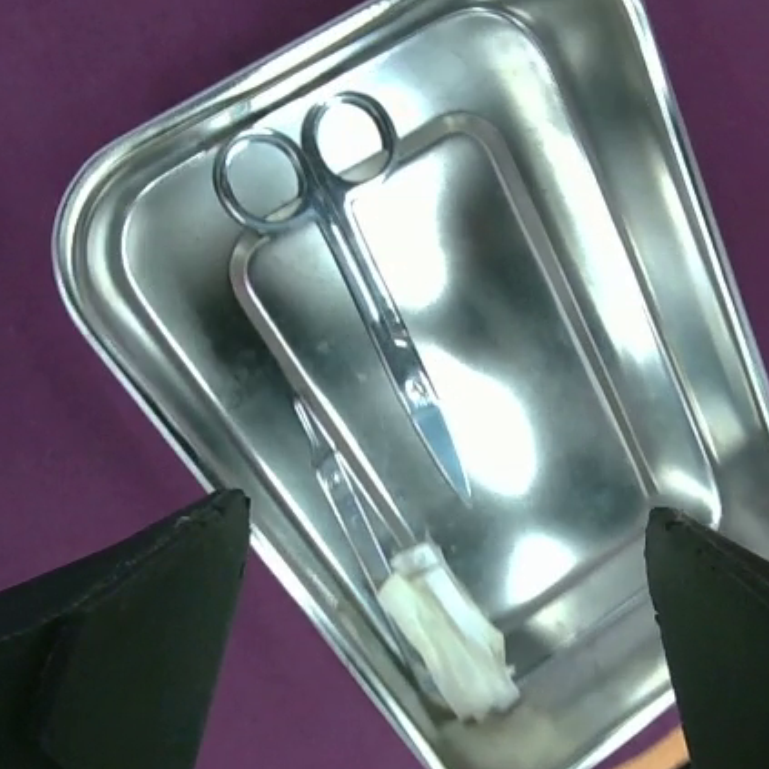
What is the projected distance from the fingertips to the tray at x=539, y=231 along the approach direction? -> 4.8 inches
How far must the jaws travel forward to reach the level of the scissors at x=324, y=189? -> 4.2 inches
Give the horizontal offset in the image from the fingertips to the tray. -> Right: 1.1 inches
hmm, the purple cloth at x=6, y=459... left of my hand or right? -> Left
I need to line up with the scissors at x=324, y=189. How far sideways? -> Left: 1.5 inches
